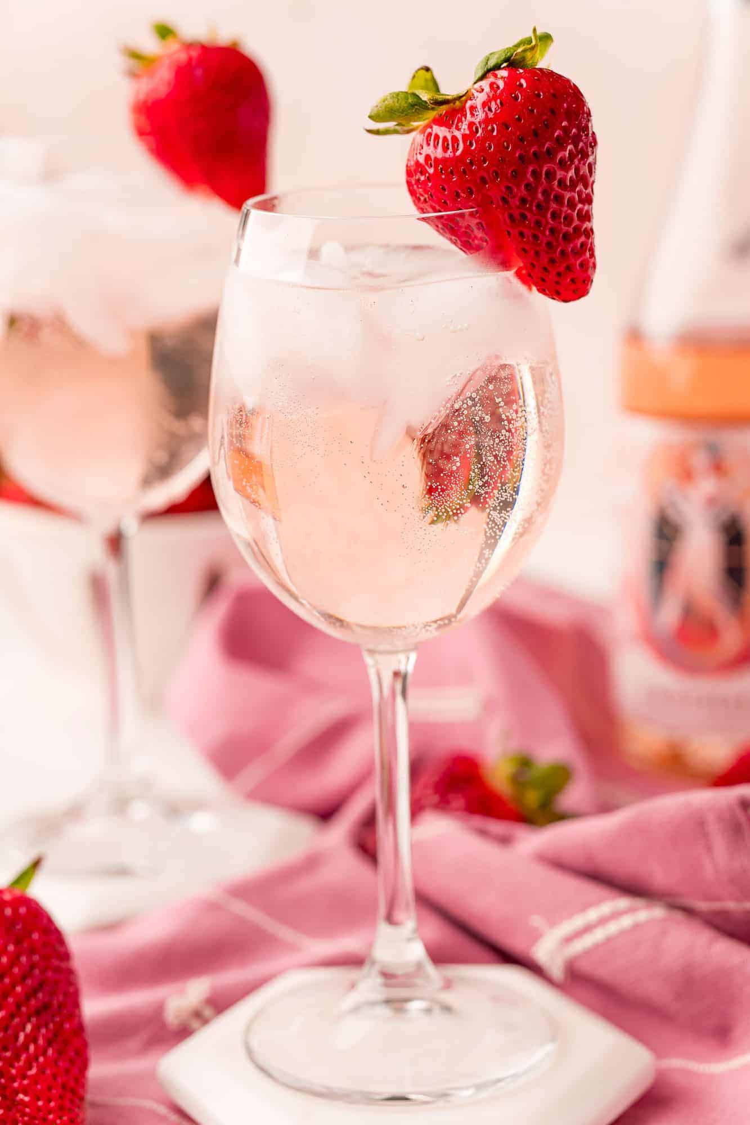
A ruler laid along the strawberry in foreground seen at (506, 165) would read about 6 centimeters.
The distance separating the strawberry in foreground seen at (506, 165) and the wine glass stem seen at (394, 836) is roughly 16 centimeters.
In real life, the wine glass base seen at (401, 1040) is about 7 centimeters long.
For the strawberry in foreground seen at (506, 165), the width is 4 centimeters.
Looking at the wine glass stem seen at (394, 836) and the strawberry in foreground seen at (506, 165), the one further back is the wine glass stem.
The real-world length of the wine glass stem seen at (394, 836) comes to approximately 8 centimeters.
